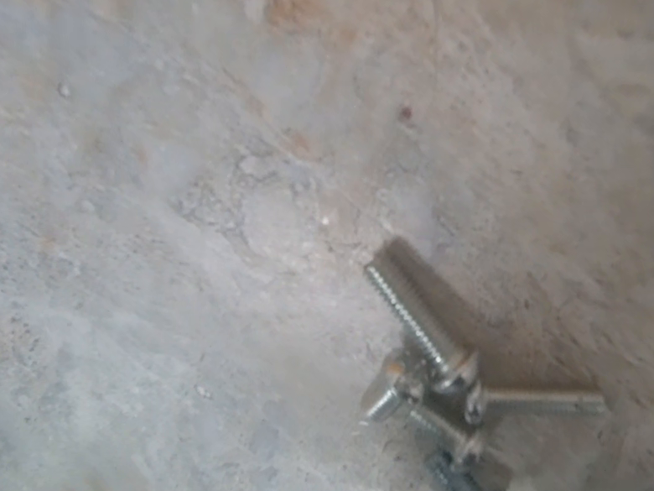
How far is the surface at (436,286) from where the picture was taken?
9.2 cm
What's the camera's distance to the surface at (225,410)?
11.8 cm
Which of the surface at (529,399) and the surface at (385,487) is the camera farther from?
the surface at (385,487)
